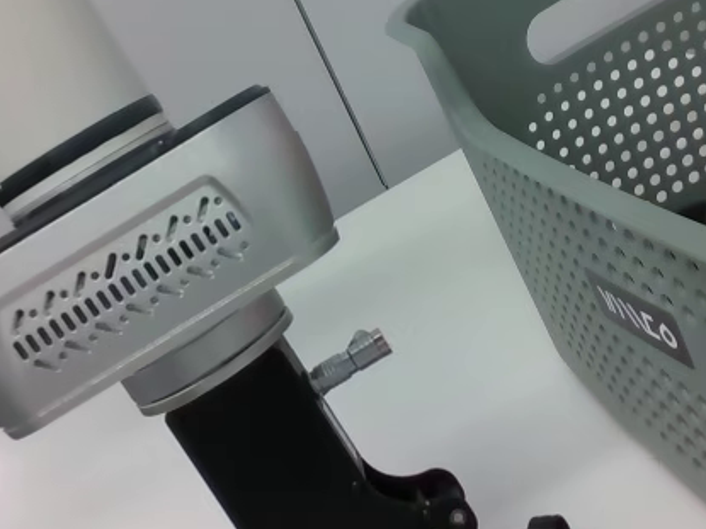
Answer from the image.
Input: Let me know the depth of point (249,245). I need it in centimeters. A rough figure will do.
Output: Roughly 28 cm
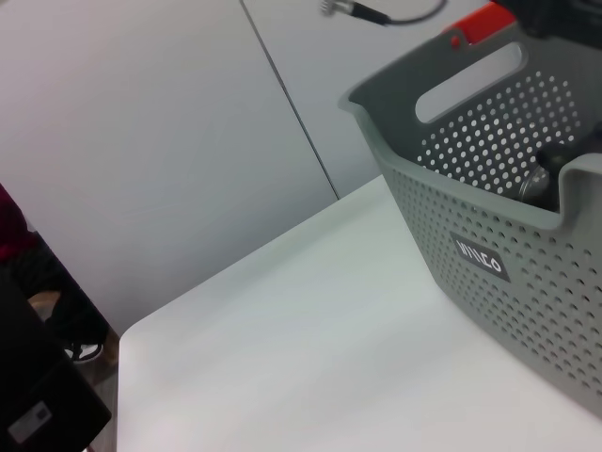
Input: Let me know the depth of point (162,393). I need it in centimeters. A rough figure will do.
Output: Roughly 58 cm
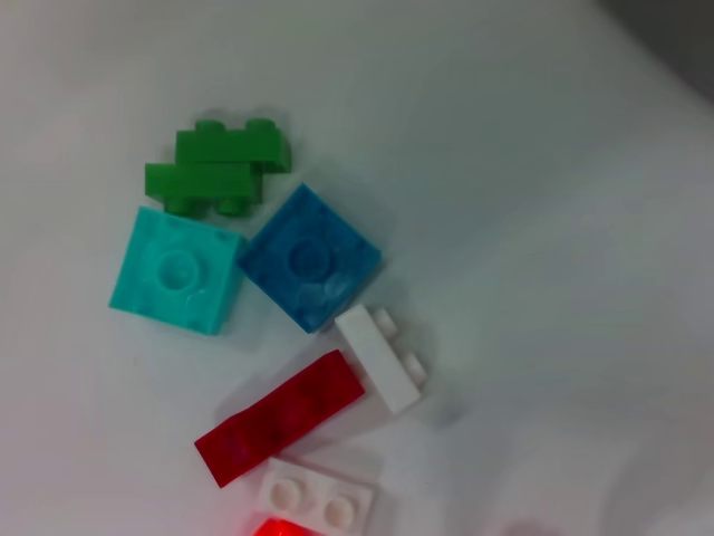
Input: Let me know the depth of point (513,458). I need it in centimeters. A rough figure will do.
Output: Roughly 19 cm
